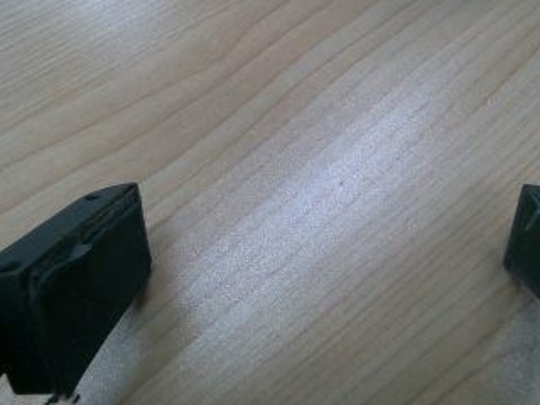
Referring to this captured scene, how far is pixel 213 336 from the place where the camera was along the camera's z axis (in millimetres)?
91

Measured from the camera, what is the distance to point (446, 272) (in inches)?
3.67

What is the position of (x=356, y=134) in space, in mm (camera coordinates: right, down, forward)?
(27, -21, 111)

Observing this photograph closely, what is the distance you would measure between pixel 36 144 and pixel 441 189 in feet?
0.398

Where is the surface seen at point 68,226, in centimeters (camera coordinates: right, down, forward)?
(-3.4, 0.4, 6.6)

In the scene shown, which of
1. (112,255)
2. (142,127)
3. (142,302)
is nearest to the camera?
(112,255)

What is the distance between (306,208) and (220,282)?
0.031m

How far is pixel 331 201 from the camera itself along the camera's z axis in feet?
0.337

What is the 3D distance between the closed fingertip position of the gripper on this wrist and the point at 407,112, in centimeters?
3.9

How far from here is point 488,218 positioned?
98 mm

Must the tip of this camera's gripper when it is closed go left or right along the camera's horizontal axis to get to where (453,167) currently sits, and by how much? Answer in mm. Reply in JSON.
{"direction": "right", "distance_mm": 34}

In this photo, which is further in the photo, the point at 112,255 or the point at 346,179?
the point at 346,179

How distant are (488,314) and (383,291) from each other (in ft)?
0.089

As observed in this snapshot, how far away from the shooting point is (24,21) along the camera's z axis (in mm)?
136

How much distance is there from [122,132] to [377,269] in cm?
8.6

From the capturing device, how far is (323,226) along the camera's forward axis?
0.329 ft

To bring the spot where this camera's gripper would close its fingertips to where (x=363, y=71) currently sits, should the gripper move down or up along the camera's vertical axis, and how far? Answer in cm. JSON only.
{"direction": "up", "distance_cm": 4.6}

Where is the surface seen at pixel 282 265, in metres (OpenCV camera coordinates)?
(0.004, 0.017, 0.097)

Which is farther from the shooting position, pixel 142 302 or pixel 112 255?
pixel 142 302

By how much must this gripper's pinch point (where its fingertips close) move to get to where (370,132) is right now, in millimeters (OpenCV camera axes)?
(11, -24, 1)

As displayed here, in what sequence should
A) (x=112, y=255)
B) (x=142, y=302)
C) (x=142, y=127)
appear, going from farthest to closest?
1. (x=142, y=127)
2. (x=142, y=302)
3. (x=112, y=255)

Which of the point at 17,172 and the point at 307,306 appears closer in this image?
the point at 307,306

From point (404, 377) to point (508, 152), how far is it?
7.3cm

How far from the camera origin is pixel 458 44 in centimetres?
12.2

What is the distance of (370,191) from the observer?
0.103 meters

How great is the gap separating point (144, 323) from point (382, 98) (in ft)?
0.312

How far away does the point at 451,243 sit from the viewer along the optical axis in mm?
96
